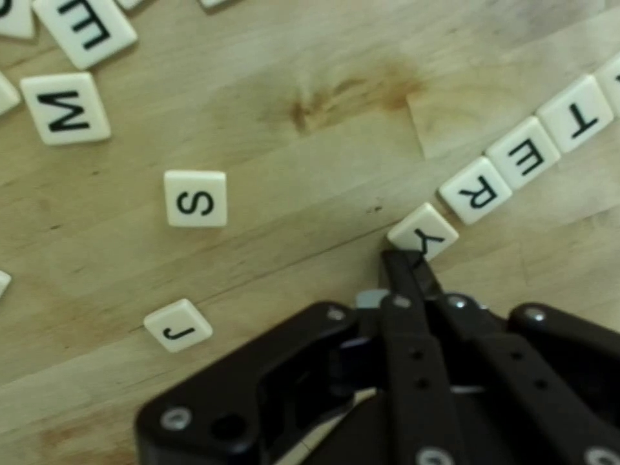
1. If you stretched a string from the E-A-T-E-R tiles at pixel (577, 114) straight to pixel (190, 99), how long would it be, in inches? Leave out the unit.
4.6
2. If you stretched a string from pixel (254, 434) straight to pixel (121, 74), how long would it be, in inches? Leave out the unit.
4.0
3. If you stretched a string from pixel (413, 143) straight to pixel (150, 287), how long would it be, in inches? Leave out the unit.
4.1
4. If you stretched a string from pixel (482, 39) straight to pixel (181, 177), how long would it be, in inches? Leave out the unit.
3.9
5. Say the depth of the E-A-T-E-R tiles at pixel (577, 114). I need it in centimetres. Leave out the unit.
14.7
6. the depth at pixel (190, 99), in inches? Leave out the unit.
5.5
